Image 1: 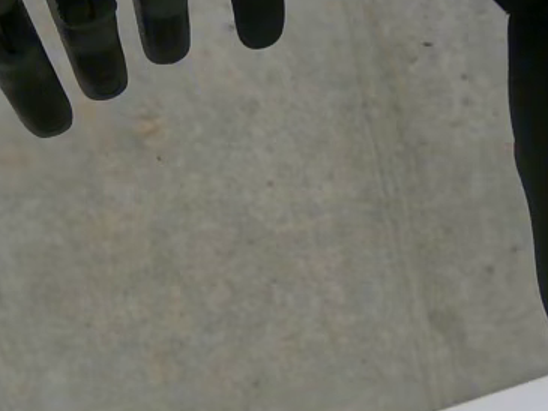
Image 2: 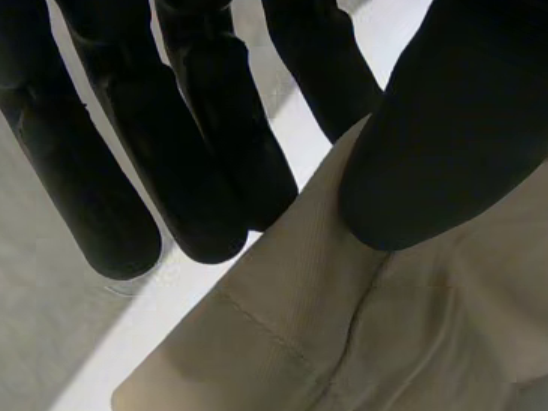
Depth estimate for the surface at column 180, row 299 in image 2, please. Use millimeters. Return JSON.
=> {"result_mm": 754}
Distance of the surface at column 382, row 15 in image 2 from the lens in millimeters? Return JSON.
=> {"result_mm": 1004}
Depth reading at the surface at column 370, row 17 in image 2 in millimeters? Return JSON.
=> {"result_mm": 1038}
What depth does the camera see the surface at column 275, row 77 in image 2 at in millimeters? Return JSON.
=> {"result_mm": 1002}
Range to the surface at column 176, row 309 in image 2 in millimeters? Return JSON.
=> {"result_mm": 743}
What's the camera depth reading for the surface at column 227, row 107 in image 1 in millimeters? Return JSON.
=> {"result_mm": 652}
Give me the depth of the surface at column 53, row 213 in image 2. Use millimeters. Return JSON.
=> {"result_mm": 786}
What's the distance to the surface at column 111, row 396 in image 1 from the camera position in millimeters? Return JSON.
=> {"result_mm": 639}
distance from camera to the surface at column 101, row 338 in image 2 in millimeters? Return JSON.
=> {"result_mm": 817}
